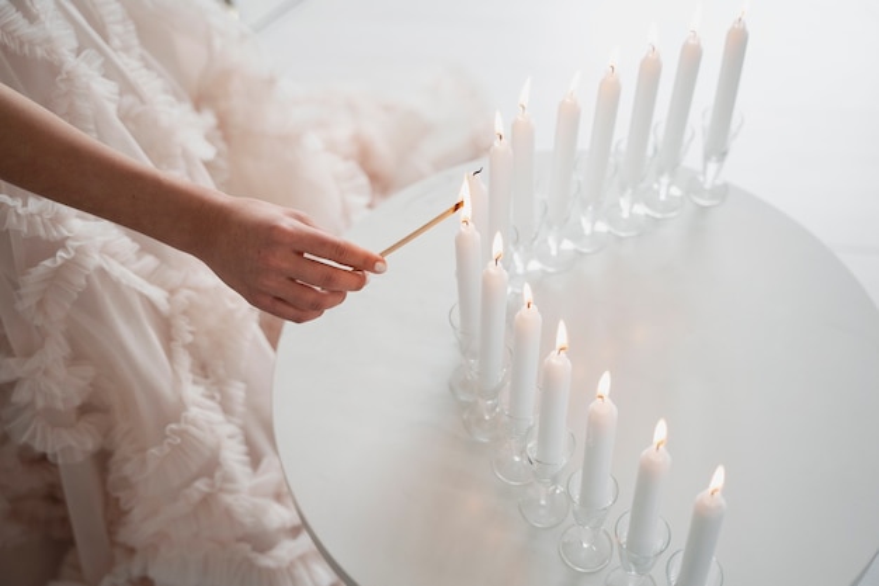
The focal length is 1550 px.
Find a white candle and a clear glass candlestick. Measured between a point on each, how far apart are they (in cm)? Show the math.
White candle: at (468, 270), depth ≈ 124.7 cm
Clear glass candlestick: at (587, 530), depth ≈ 122.5 cm
Gap across the image ≈ 22.6 cm
Depth gap = 124.7 - 122.5 = 2.2 cm
Total distance = √(gap across the image² + depth gap²) = √(22.6² + 2.2²) = 22.7 cm
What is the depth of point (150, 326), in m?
1.448
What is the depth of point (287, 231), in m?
1.243
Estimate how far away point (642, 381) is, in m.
1.331
